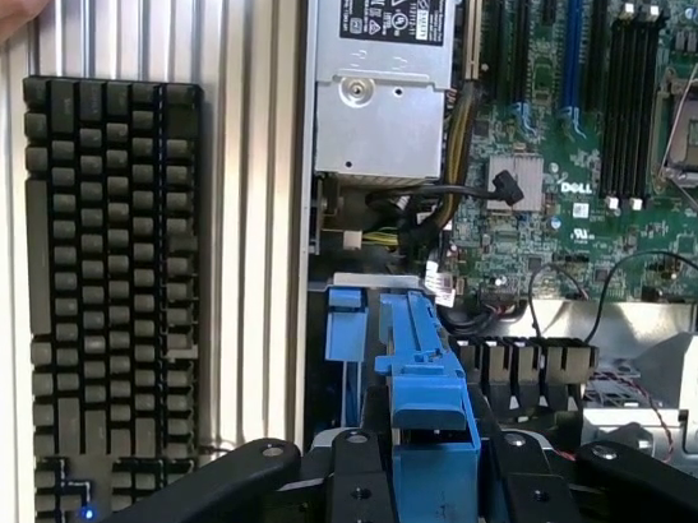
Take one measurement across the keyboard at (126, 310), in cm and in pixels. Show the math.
Real size ≈ 12.1 cm
Edges: (31, 313), (198, 309)
Size in pixels = sqrt((198 - 31)^2 + (313 - 309)^2) = 167 px
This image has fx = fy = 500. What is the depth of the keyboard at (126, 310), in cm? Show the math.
Depth = focal length * real size / size in pixels = 500 * 12.1 / 167 = 36.2 cm
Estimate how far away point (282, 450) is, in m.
0.104
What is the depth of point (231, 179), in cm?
40.3
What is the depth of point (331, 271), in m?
0.300
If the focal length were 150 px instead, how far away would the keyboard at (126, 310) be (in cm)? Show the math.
Depth = focal length * real size / size in pixels = 150 * 12.1 / 167 = 10.9 cm
